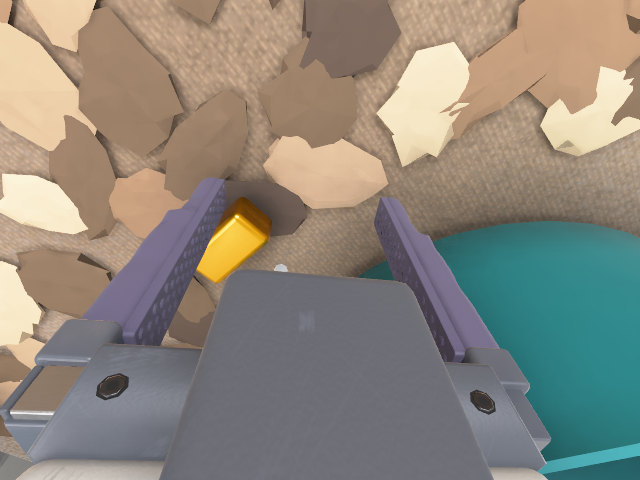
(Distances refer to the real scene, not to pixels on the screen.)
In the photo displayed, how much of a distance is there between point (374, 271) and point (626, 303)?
11.4 cm

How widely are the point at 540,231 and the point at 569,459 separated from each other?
12.9cm

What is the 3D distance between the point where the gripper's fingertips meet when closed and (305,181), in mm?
16

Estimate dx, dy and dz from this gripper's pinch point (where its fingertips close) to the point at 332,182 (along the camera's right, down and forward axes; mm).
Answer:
(16, -13, 11)

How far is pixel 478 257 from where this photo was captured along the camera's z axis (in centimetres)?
16.6

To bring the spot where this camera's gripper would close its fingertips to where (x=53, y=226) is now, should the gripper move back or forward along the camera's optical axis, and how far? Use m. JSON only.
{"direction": "forward", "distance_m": 0.020}

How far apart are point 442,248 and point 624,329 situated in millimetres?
84

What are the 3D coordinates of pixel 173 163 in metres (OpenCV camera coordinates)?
(-0.079, -0.042, 0.169)

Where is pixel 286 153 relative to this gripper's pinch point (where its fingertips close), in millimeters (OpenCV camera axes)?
(-9, -27, 1)

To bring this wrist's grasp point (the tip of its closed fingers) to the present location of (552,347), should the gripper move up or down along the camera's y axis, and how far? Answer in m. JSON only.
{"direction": "down", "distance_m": 0.060}

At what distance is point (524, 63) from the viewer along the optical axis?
149 mm

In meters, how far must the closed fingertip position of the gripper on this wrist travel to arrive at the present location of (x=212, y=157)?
0.054

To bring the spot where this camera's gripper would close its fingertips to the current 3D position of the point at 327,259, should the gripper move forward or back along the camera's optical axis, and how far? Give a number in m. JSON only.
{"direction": "forward", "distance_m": 0.044}

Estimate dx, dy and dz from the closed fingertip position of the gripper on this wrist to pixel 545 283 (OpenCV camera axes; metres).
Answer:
(0.111, 0.040, -0.026)

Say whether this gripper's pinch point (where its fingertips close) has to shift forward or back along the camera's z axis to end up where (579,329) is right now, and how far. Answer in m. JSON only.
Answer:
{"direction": "back", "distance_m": 0.049}

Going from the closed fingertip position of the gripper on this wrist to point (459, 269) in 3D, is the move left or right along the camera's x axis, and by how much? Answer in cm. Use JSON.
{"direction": "right", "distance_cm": 8.3}

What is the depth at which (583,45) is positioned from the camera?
0.146 meters

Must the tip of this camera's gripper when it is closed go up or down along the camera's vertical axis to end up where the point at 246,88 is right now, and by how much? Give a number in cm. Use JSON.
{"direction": "up", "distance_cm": 5.4}

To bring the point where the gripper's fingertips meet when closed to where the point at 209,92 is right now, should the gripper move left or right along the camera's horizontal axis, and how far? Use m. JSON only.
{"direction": "left", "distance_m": 0.045}

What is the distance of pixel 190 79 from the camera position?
15.0 centimetres
